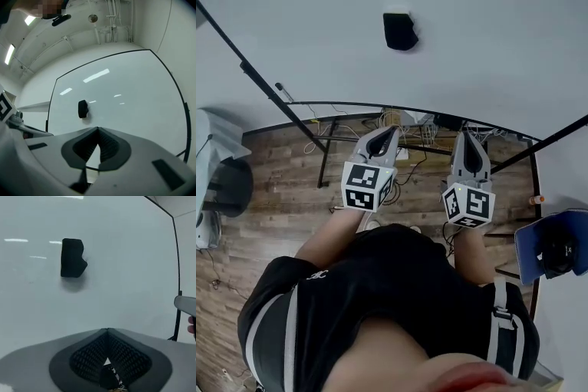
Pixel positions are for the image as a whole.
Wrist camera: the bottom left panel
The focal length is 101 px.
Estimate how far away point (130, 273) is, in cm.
40.1
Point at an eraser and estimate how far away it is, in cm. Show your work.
Location: (73, 258)
Edge pixels: (61, 257), (82, 258)
Size in pixels = √((82 − 61)² + (258 − 257)²) = 21 px
Real size ≈ 5.8 cm
Distance = focal length × real size / size in pixels = 101 × 5.8 / 21 = 27.9 cm
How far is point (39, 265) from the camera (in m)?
0.250
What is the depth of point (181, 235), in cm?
106.8
